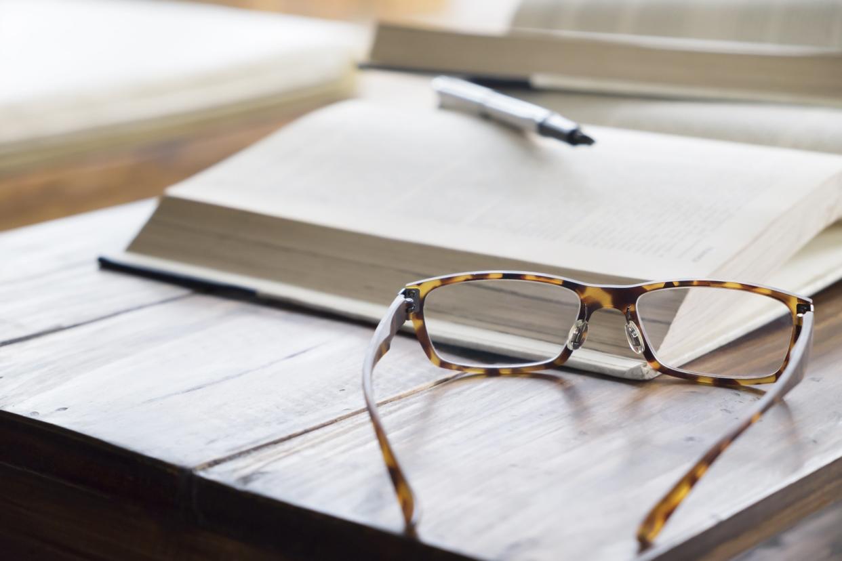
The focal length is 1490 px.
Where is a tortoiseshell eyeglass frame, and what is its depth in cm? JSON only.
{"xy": [592, 305], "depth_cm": 53.6}
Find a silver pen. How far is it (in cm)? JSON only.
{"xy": [507, 110], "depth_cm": 71.6}
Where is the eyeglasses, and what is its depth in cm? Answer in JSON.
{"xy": [568, 307], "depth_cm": 55.7}
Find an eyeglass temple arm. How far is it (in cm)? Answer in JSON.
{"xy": [730, 436], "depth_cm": 43.6}
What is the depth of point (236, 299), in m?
0.619
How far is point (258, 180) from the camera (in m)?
0.685
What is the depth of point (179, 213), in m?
0.670
